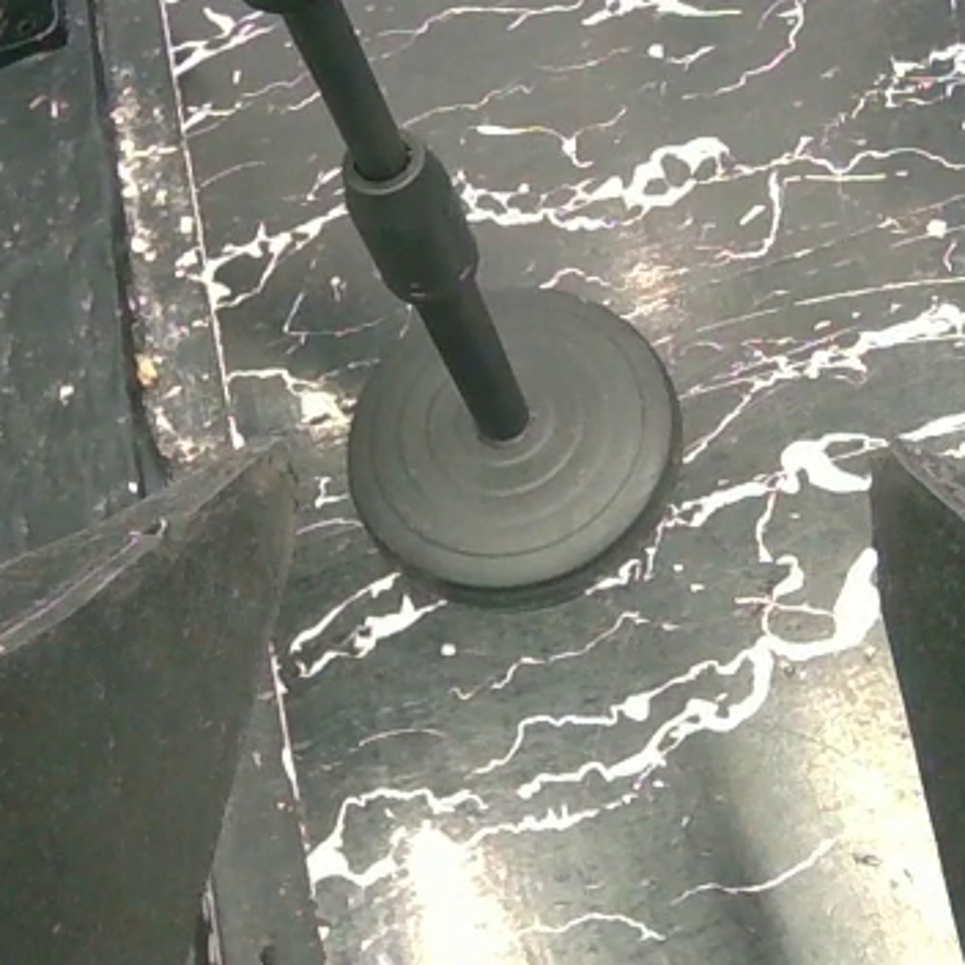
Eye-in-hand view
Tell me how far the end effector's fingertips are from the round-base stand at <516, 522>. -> It measures 19 centimeters.
